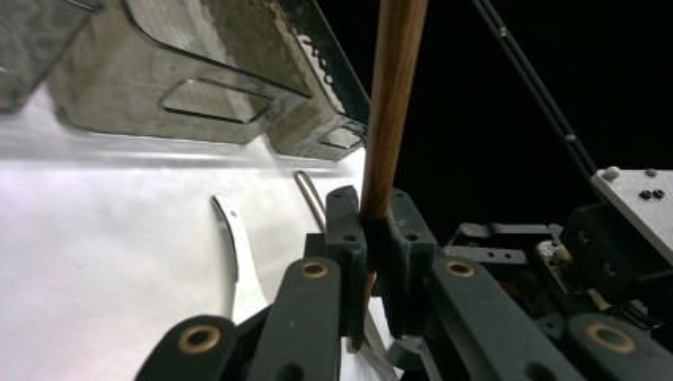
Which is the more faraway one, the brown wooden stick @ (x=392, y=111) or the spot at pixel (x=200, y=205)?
the spot at pixel (x=200, y=205)
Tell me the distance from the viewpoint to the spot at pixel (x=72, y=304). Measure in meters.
0.146 m
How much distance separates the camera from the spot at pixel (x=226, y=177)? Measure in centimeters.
26.7 cm
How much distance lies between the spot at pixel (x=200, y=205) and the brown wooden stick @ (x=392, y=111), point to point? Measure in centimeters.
19.0 cm
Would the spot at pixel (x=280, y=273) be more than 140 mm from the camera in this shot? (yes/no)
yes
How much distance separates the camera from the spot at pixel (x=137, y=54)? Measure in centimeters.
15.6 cm
